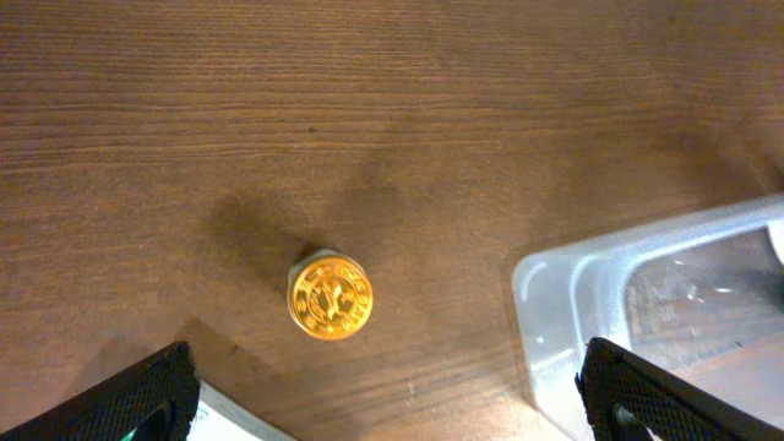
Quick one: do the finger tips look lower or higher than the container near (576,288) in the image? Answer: lower
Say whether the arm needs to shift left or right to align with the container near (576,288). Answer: right
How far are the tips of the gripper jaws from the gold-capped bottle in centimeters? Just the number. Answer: 9.7
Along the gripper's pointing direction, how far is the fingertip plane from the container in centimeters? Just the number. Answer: 16.0
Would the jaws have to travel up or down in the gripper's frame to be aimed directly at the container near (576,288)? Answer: down
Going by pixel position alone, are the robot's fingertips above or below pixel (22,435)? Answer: above
